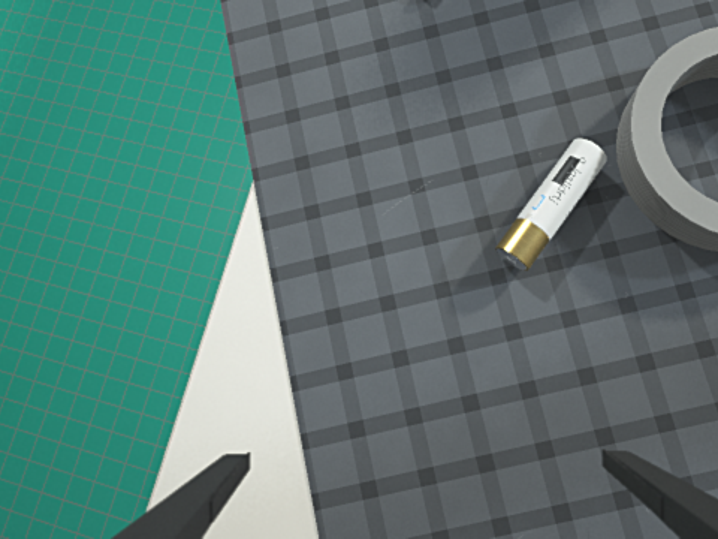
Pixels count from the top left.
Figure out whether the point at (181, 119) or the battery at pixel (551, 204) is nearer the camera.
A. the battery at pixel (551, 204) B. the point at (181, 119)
A.

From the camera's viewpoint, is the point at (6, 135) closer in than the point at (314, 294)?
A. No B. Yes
A.

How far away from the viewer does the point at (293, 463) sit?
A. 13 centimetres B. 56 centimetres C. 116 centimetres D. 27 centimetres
D.

